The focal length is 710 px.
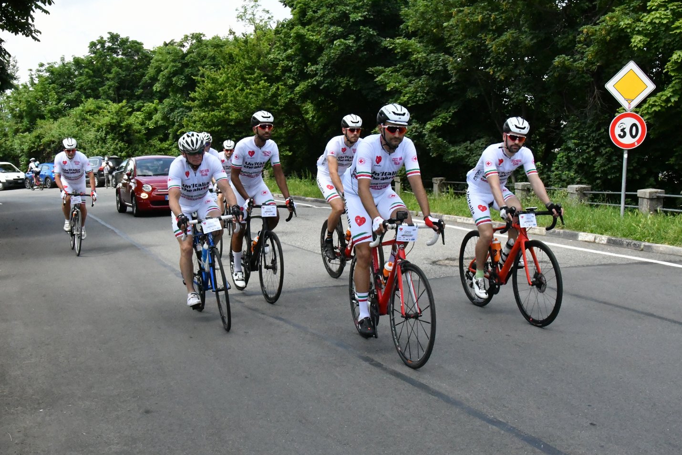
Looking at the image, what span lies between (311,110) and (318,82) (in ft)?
12.2

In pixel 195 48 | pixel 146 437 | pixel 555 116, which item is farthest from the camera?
pixel 195 48

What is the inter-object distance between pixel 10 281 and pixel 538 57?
52.3ft

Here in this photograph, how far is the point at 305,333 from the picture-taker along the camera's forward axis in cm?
650

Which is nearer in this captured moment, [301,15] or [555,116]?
[555,116]

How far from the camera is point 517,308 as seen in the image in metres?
7.41

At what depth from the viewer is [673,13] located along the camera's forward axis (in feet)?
48.2

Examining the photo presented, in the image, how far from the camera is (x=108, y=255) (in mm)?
11921

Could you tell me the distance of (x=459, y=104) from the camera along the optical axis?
2387 cm

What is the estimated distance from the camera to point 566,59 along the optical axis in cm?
1859

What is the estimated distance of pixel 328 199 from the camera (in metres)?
8.68

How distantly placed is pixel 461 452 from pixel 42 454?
2.33 metres

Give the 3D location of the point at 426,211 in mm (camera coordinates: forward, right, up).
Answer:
(5834, 700, 127)

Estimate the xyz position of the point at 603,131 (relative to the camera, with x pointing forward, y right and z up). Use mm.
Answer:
(19076, 7010, 2571)

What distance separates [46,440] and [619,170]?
17576 mm

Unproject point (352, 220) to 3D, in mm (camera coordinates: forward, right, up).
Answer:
(6077, 100, 63)

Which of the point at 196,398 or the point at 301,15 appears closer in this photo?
the point at 196,398

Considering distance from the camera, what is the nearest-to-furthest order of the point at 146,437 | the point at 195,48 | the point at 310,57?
the point at 146,437
the point at 310,57
the point at 195,48

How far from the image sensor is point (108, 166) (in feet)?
132

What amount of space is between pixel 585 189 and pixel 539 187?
9.96 meters

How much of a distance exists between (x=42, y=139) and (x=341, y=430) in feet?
214

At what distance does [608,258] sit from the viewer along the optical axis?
35.7 feet

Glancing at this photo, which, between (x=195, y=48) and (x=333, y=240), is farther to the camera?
(x=195, y=48)
